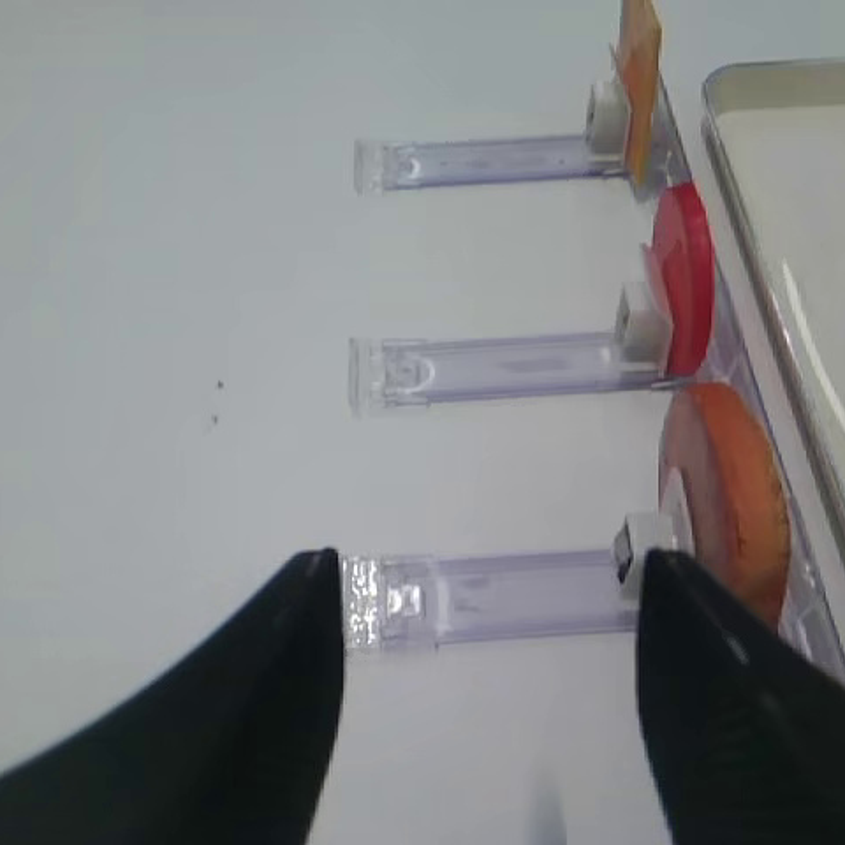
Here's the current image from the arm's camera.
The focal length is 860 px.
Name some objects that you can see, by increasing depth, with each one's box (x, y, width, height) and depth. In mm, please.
1. toy bread bun: [660, 382, 130, 246]; 267 mm
2. red toy tomato slice: [651, 183, 64, 194]; 355 mm
3. orange toy cheese slice: [616, 0, 46, 183]; 432 mm

